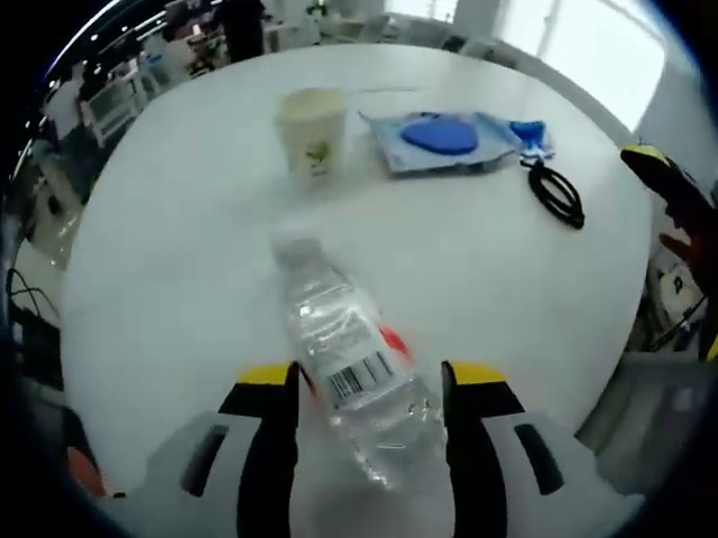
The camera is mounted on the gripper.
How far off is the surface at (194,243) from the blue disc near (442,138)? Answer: 29.6 cm.
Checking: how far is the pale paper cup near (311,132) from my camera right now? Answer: 16.2 cm.
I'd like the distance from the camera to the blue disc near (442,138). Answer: 25.5 cm.
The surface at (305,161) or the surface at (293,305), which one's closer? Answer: The surface at (293,305).
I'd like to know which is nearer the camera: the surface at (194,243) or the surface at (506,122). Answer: The surface at (194,243).
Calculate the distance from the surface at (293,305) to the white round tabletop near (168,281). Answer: 14.7 cm.
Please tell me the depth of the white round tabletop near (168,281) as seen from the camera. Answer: 15.7 cm.
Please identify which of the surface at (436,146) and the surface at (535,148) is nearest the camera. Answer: The surface at (436,146).
